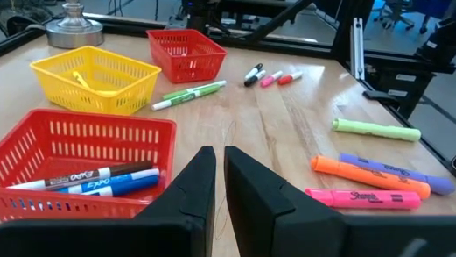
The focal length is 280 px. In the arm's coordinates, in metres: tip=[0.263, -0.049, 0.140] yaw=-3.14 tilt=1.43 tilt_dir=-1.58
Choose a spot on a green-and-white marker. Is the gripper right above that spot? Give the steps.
Green-and-white marker: pixel (213, 89)
Going straight down, the gripper lands: below the image
Error right in the image ≈ 0.046 m
Error up in the image ≈ 0.360 m
Image right, in the arm's axes = (cos(yaw), sin(yaw)) = (cos(-3.14), sin(-3.14)) = (-1.000, -0.002)
Image up, in the arm's axes = (-sin(yaw), cos(yaw)) = (0.002, -1.000)
Move = error right × image right + error up × image up = 0.046 × (-1.000, -0.002) + 0.360 × (0.002, -1.000) = (-0.045, -0.360) m
Target = tip + move = (0.263, -0.049) + (-0.045, -0.360) = (0.218, -0.409) m
Length of the move = √((-0.045)² + (-0.360)²) = 0.363 m
Lined up (within 0.02 m)? 0.363 ≥ 0.02, so no
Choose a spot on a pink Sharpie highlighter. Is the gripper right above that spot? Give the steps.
Pink Sharpie highlighter: pixel (348, 199)
Going straight down, the gripper lands: below the image
Error right in the image ≈ 0.166 m
Error up in the image ≈ 0.119 m
Image right, in the arm's axes = (cos(yaw), sin(yaw)) = (cos(-3.14), sin(-3.14)) = (-1.000, -0.002)
Image up, in the arm's axes = (-sin(yaw), cos(yaw)) = (0.002, -1.000)
Move = error right × image right + error up × image up = 0.166 × (-1.000, -0.002) + 0.119 × (0.002, -1.000) = (-0.166, -0.119) m
Target = tip + move = (0.263, -0.049) + (-0.166, -0.119) = (0.097, -0.168) m
Length of the move = √((-0.166)² + (-0.119)²) = 0.204 m
Lined up (within 0.02 m)? 0.204 ≥ 0.02, so no
